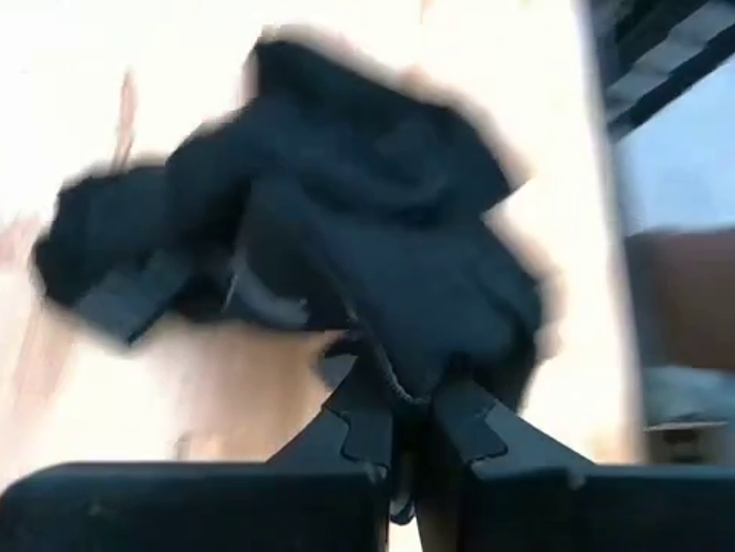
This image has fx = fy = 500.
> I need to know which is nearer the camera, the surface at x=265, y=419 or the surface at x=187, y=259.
the surface at x=187, y=259
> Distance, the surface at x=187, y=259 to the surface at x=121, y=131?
4 inches
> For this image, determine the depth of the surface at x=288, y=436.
9 inches
